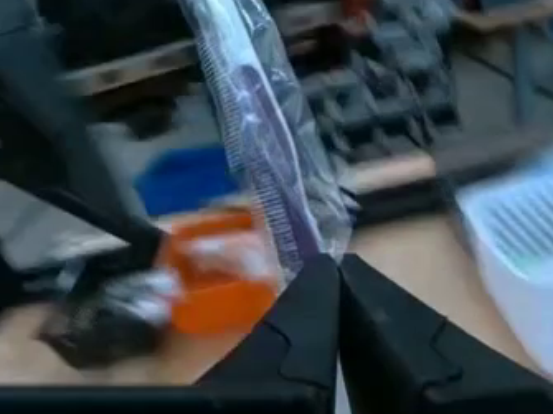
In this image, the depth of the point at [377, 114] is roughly 2.14 m.
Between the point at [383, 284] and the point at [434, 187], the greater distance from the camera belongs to the point at [434, 187].
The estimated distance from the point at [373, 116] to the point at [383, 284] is 2.12 m.
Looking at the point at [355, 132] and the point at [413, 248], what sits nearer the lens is the point at [413, 248].
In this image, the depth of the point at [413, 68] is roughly 2.08 m.
